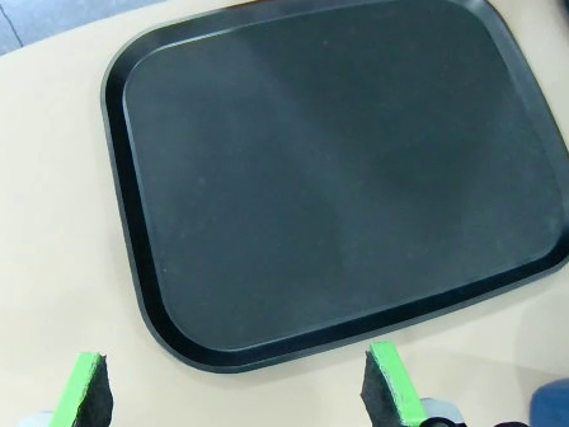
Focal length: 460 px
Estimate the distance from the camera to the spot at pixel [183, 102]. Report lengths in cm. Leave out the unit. 33.1
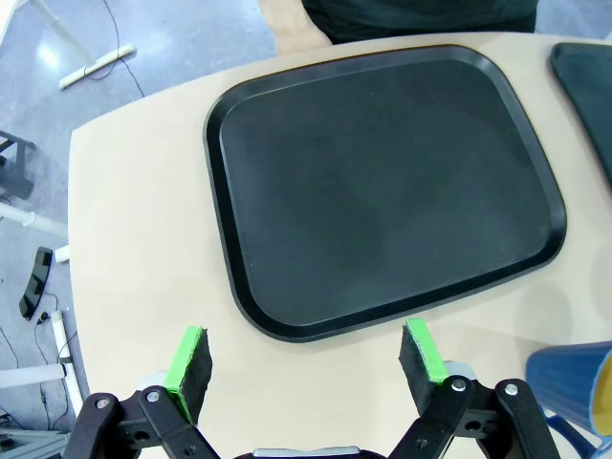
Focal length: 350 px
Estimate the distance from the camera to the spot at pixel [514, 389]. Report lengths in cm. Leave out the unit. 8.5
